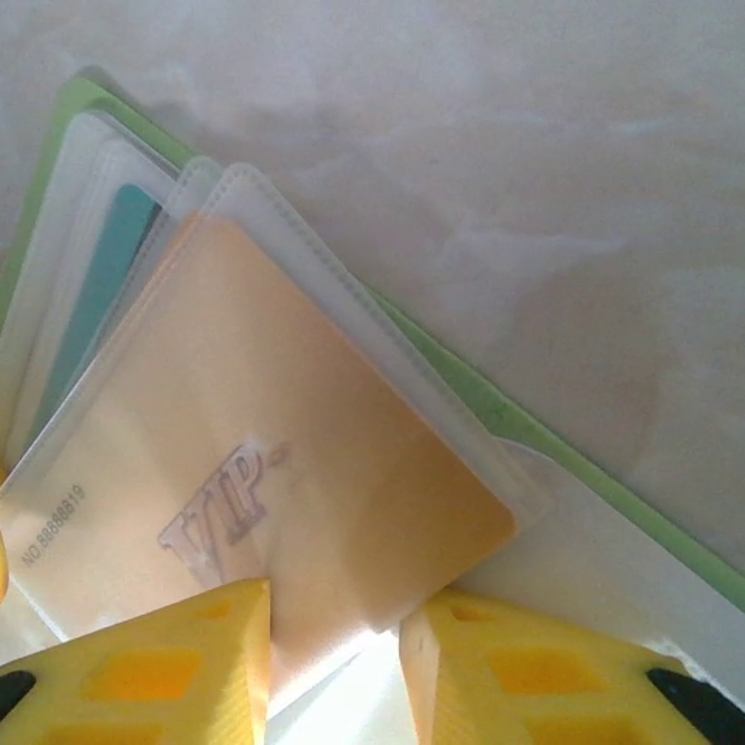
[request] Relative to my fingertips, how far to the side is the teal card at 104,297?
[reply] 42 mm left
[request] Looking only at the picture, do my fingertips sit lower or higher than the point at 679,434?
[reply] lower
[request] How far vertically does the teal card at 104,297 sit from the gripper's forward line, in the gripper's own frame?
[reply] 40 mm up
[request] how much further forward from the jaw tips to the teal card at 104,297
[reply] around 32 mm
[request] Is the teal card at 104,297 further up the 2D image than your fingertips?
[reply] yes
